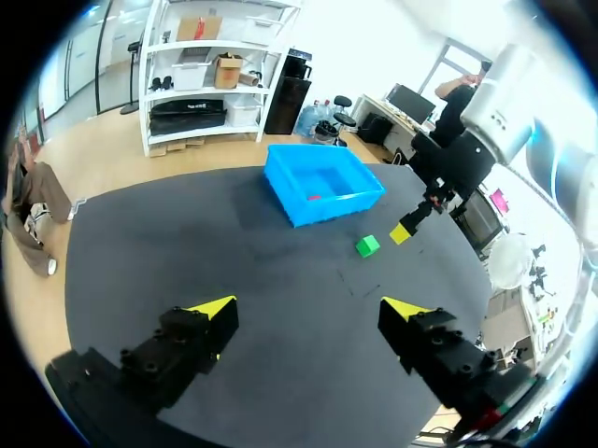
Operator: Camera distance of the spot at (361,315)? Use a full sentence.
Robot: Looking through the camera, the spot at (361,315) is about 11.5 in away.
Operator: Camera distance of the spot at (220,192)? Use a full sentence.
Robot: Looking through the camera, the spot at (220,192) is about 13.6 in away.
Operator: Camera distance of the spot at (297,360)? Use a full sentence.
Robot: Looking through the camera, the spot at (297,360) is about 8.5 in away.
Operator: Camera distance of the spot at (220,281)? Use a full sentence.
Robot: Looking through the camera, the spot at (220,281) is about 9.9 in away.
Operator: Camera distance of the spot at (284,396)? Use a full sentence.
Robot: Looking through the camera, the spot at (284,396) is about 7.0 in away.
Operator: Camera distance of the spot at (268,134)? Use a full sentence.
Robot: Looking through the camera, the spot at (268,134) is about 74.8 in away.
